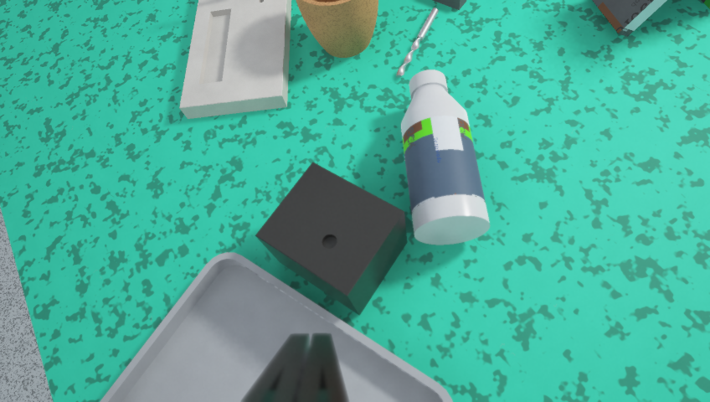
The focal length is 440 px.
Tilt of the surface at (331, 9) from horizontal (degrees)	89
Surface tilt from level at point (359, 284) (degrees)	89
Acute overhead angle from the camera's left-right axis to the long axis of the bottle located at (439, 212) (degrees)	87
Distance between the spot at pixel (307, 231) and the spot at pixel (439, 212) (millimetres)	86
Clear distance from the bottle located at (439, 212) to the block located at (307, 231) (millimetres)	5
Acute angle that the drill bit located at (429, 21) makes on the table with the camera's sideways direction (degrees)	63
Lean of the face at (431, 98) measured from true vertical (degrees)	65
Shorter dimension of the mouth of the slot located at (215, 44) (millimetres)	23
